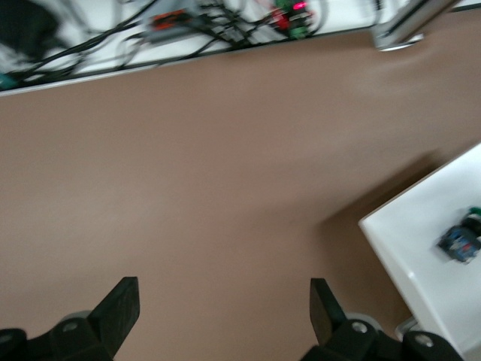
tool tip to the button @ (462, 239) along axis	238 millimeters.
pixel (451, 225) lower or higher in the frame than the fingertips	Higher.
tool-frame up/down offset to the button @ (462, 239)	37 millimeters down.
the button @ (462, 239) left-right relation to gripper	Right.
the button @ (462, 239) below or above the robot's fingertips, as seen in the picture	Above.
